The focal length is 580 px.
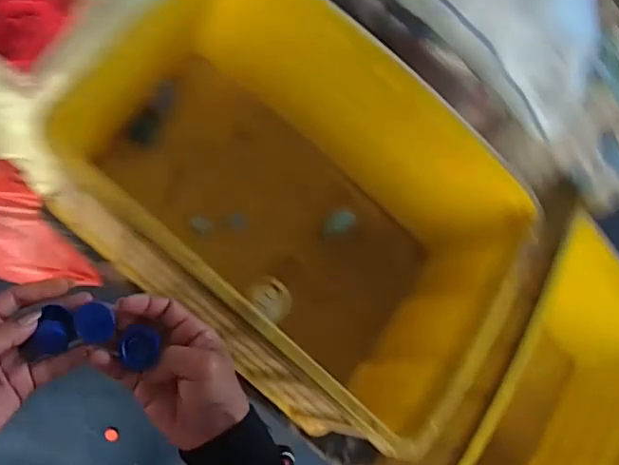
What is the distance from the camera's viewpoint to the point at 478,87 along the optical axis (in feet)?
3.60

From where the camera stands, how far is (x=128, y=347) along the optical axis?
42.2 cm

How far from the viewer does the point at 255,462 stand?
418 mm

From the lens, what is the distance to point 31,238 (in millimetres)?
1144

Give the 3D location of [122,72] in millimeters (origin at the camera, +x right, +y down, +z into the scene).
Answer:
(-225, -200, 676)

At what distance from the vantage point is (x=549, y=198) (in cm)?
111.2

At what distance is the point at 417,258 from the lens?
1.18m

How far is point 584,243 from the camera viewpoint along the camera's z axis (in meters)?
0.95

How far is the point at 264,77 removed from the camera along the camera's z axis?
92.1 cm

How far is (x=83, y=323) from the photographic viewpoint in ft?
1.31

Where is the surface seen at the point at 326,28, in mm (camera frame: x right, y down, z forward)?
(41, -295, 840)
